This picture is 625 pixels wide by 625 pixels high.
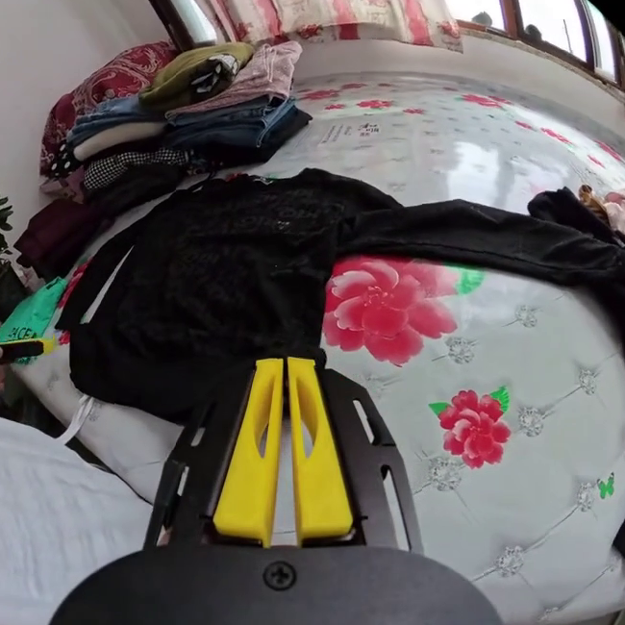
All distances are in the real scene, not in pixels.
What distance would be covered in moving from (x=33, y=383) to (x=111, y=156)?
776 mm

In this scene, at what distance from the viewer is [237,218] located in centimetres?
59.3

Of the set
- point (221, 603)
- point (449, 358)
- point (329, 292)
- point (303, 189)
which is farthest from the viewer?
point (303, 189)

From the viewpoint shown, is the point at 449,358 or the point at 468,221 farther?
the point at 468,221

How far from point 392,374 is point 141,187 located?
99.7 centimetres

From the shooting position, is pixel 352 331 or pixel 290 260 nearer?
pixel 352 331

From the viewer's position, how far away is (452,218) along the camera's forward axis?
0.459 metres

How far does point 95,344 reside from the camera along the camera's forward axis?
448 mm

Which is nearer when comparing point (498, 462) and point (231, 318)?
point (498, 462)

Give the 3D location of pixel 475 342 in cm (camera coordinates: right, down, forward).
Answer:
(21.7, 3.1, 32.8)

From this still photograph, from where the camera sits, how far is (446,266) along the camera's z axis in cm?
41.3

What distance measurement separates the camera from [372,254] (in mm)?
452

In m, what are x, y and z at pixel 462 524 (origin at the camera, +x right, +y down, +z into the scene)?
(0.169, 0.206, 0.203)

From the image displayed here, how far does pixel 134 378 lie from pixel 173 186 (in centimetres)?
75.5

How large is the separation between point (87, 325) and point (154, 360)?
11.21 inches

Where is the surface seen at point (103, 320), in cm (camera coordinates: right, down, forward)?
(-46.4, -0.1, 49.0)

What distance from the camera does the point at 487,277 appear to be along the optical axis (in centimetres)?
38.9

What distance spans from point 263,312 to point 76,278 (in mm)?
740

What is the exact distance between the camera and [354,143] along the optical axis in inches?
30.21

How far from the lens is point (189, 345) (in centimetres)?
40.1

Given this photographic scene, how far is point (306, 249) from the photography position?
1.523 feet

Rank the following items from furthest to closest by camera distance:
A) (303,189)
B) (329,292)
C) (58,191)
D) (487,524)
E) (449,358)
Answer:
(58,191), (303,189), (329,292), (449,358), (487,524)

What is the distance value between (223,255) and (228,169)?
1.599ft
